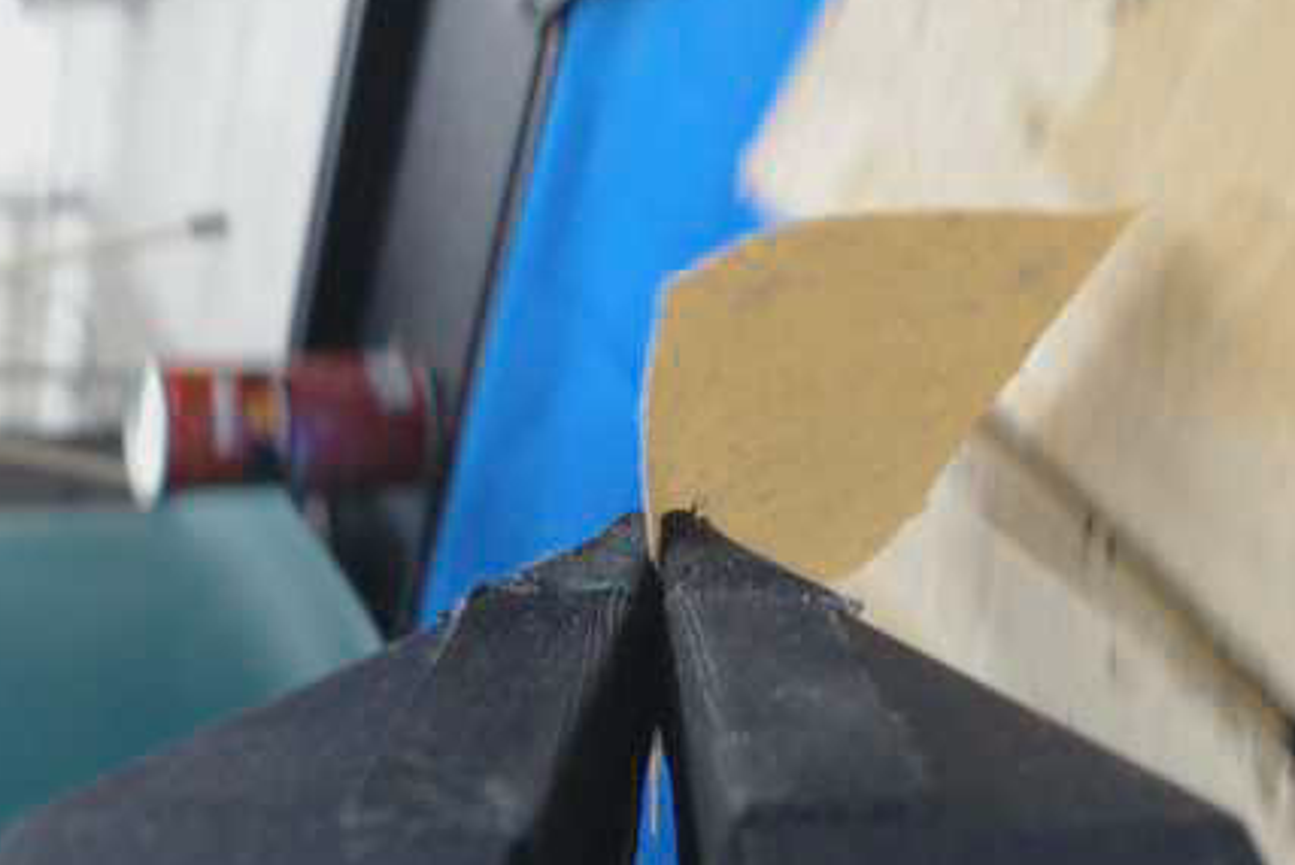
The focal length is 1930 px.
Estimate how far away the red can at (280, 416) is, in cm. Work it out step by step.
Actual span ≈ 3.9 cm
Edges: (277, 369), (285, 481)
Apparent span = √((285 − 277)² + (481 − 369)²) = 112 px
Depth = focal length × actual span / apparent span = 1930 × 3.9 / 112 = 67.2 cm
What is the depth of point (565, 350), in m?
0.540
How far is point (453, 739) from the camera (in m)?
0.089
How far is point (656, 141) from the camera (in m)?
0.487
